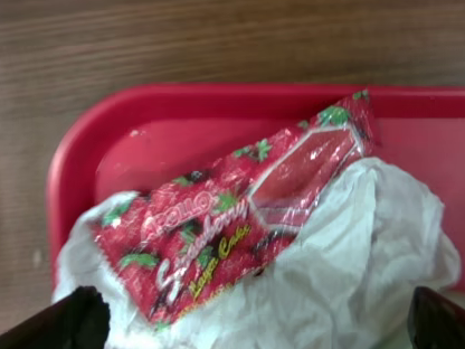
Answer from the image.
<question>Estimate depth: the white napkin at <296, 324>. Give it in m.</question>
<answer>0.155 metres</answer>
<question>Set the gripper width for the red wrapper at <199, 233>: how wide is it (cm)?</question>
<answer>4.9 centimetres</answer>
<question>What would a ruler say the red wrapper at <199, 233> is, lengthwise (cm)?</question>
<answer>13.2 centimetres</answer>
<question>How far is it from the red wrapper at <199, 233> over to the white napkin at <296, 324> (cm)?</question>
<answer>5.7 centimetres</answer>
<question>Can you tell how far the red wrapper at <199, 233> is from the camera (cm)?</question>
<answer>16.0 centimetres</answer>
